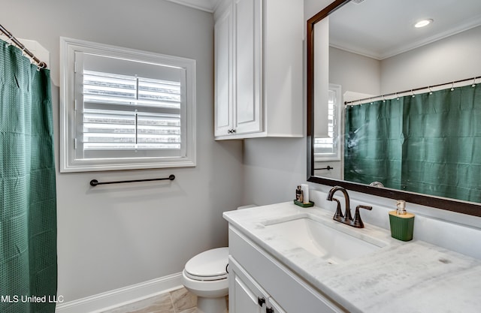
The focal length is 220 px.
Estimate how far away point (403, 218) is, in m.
0.903
